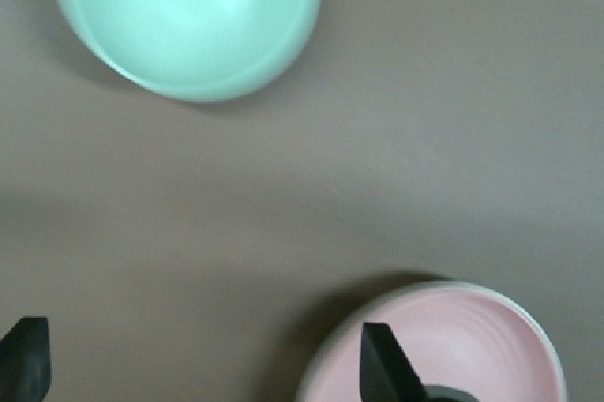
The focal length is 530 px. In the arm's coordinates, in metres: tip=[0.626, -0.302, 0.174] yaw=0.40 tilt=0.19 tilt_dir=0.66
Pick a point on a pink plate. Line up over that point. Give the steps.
Pink plate: at (466, 338)
Spot straight below the gripper: (172, 239)
Error right in the image ~ 0.196 m
Error up in the image ~ -0.075 m
Image right, in the arm's axes = (cos(yaw), sin(yaw)) = (cos(0.40), sin(0.40)) = (0.921, 0.389)
Image up, in the arm's axes = (-sin(yaw), cos(yaw)) = (-0.389, 0.921)
Move = error right * image right + error up * image up = 0.196 * (0.921, 0.389) + (-0.075) * (-0.389, 0.921) = (0.210, 0.007) m
Goal = tip + move = (0.626, -0.302) + (0.210, 0.007) = (0.836, -0.295) m
Length of the move = sqrt(0.210**2 + 0.007**2) = 0.210 m
Lined up to begin with (within 0.02 m)? 0.210 >= 0.02, so no
